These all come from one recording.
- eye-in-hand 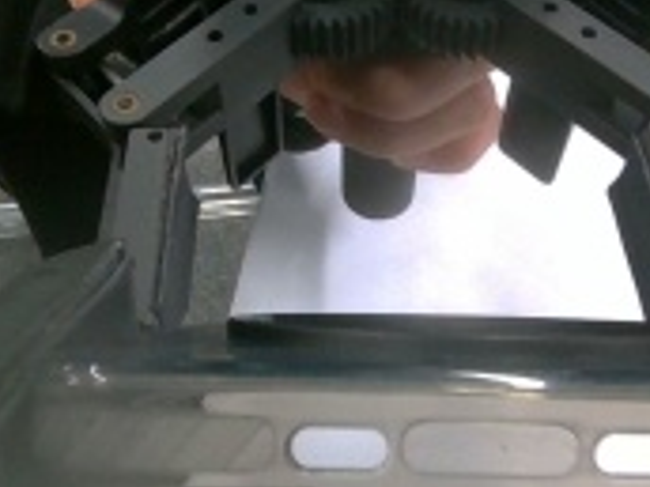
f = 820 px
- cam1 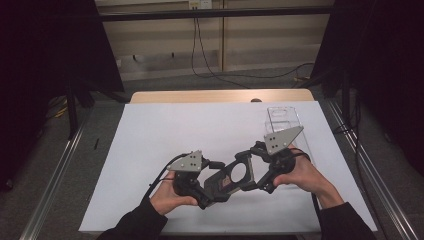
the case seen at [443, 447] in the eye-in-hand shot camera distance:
0.075 m
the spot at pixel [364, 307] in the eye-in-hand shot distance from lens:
0.326 m
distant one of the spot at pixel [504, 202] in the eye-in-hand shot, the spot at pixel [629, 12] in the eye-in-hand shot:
the spot at pixel [504, 202] in the eye-in-hand shot
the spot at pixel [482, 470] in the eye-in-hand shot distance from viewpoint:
0.075 m
